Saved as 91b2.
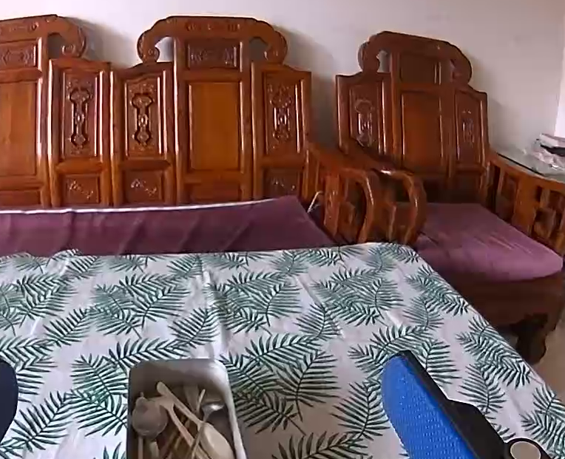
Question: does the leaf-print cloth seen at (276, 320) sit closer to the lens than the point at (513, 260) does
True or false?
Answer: True

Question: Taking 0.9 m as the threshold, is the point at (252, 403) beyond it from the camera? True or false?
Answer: False

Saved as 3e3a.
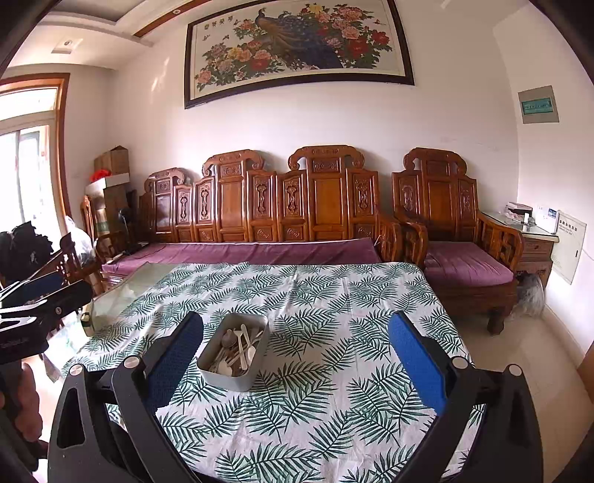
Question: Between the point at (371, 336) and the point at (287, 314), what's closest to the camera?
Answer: The point at (371, 336)

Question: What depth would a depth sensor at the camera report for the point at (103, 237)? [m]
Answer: 1.42 m

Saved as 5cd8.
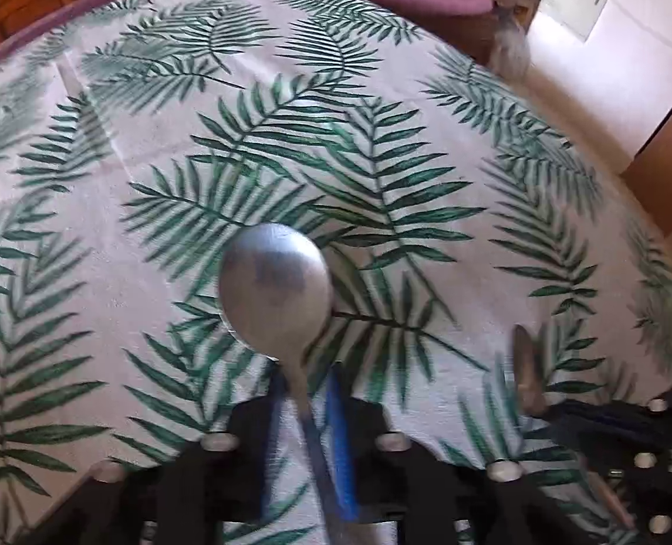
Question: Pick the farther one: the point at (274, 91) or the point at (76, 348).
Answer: The point at (274, 91)

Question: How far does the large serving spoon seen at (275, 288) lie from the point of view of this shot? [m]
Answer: 0.13 m

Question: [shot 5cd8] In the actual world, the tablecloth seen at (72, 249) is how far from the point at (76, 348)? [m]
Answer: 0.05 m

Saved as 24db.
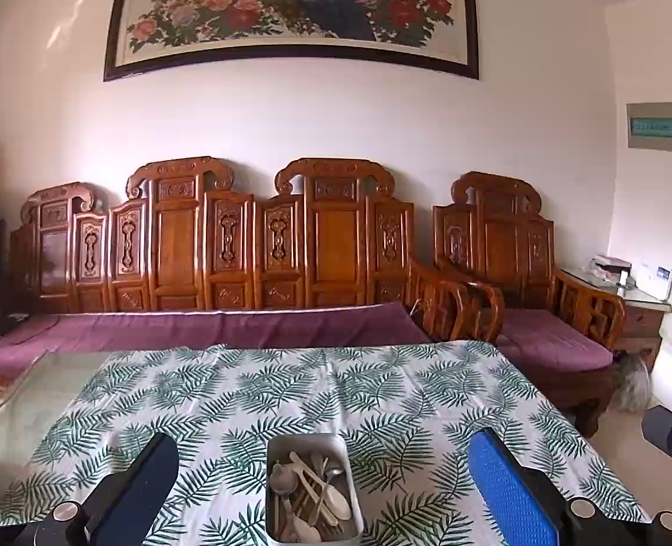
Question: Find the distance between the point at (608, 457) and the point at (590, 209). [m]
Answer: 1.37 m

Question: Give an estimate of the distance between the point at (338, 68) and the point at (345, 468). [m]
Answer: 1.59 m

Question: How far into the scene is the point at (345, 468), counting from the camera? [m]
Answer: 0.50 m

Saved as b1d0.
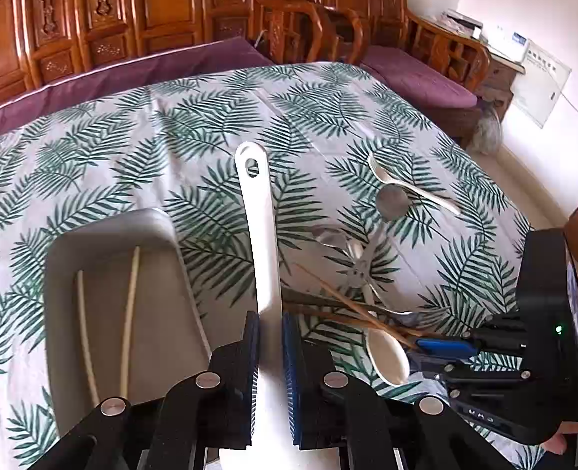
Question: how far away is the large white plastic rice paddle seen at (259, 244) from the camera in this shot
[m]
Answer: 0.12 m

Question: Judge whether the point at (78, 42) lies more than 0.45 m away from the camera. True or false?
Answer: True

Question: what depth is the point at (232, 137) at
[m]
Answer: 0.42 m

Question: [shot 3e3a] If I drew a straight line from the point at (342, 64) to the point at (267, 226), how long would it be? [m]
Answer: 1.33 m

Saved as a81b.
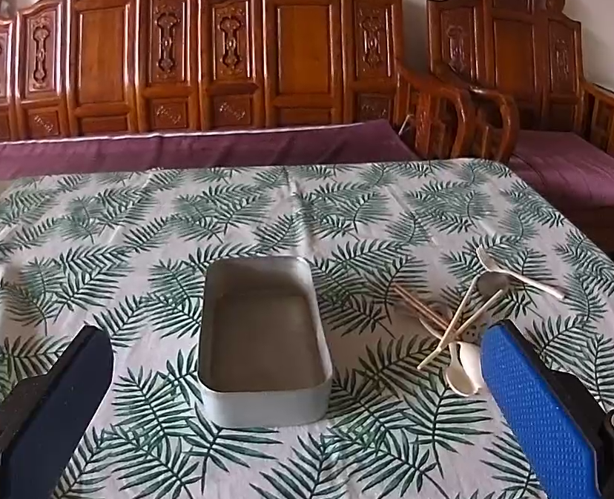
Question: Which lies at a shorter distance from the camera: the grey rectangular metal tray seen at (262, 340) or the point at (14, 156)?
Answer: The grey rectangular metal tray seen at (262, 340)

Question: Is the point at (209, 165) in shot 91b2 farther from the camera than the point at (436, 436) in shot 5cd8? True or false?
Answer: True

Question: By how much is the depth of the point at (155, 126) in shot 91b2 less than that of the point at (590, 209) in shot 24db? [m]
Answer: 0.26 m

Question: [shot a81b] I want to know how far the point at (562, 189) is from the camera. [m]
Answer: 1.09 m

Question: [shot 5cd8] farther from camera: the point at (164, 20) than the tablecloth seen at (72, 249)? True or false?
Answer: True

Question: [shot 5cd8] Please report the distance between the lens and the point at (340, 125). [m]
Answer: 0.20 m

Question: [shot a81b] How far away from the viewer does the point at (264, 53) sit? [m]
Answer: 1.42 m

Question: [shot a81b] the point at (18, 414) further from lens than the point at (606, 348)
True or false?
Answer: False

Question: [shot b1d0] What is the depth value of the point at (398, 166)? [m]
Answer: 0.42 m

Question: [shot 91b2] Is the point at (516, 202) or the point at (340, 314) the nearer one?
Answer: The point at (340, 314)

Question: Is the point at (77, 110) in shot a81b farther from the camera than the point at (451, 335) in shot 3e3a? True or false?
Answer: True

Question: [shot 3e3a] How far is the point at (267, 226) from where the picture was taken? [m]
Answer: 1.62 m

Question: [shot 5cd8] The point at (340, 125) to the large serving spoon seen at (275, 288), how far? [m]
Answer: 0.11 m

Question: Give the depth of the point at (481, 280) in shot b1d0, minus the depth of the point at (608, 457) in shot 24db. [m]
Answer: -0.77 m

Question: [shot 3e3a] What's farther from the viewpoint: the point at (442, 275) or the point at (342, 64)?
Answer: The point at (342, 64)

